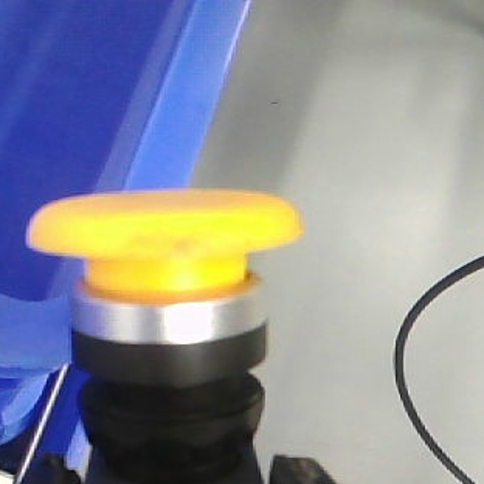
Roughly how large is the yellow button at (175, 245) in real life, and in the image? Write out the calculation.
Real span ≈ 3.4 cm
Edges: (44, 252), (294, 239)
Apparent span = √((294 - 44)² + (252 - 239)²) = 250 px
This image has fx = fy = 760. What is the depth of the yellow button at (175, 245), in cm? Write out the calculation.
Depth = focal length · real span / apparent span = 760 · 3.4 / 250 = 10.3 cm
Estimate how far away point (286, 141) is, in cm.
135.5
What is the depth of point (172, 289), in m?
0.103
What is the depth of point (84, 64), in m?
0.381
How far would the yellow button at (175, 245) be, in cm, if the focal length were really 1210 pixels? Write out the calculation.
Depth = focal length · real span / apparent span = 1210 · 3.4 / 250 = 16.5 cm
